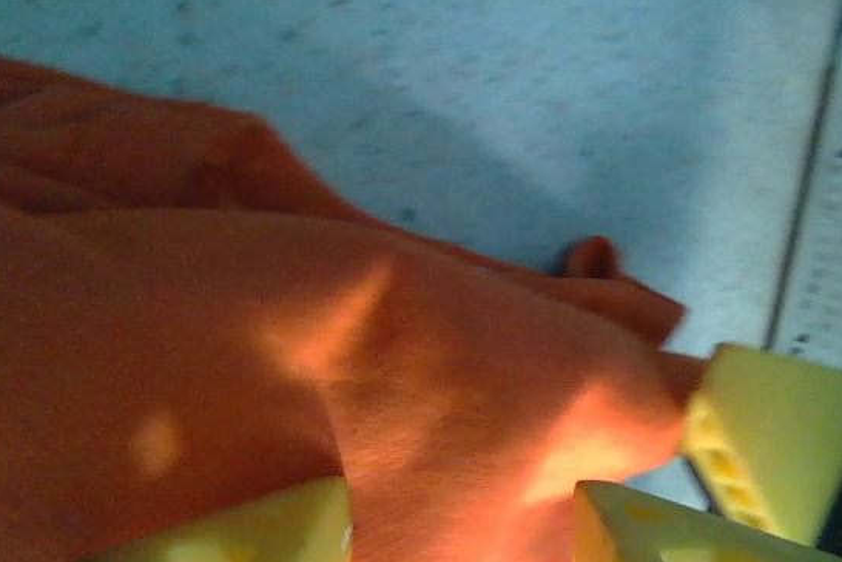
State the lateral offset of the orange cloth @ (196, 337) with respect to the gripper tips.
Answer:
3.8 cm to the left
